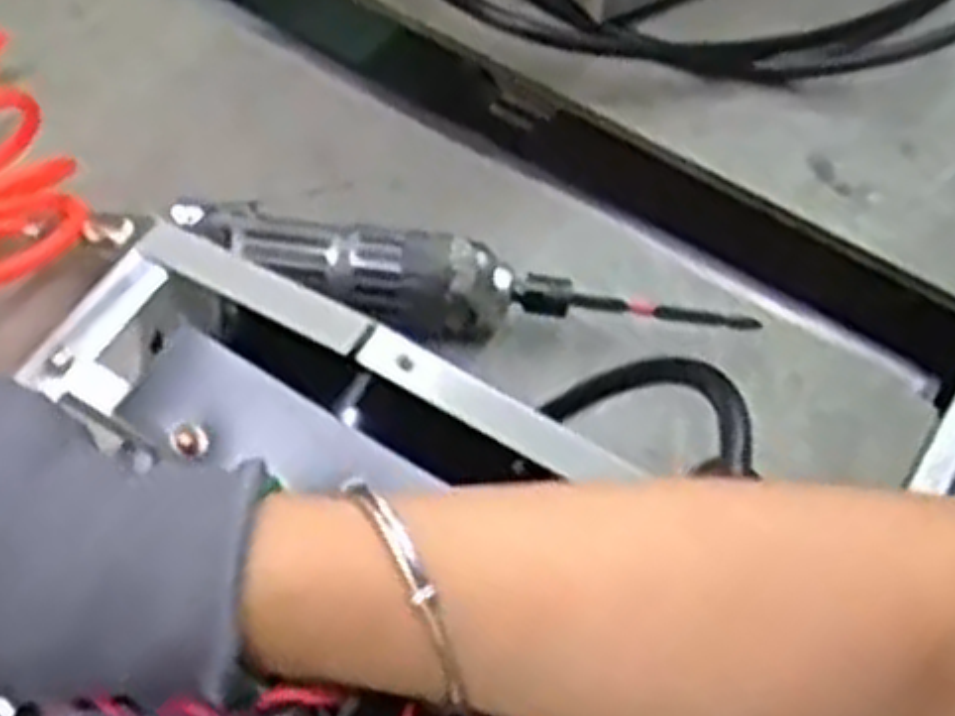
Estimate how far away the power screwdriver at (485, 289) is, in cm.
64.0
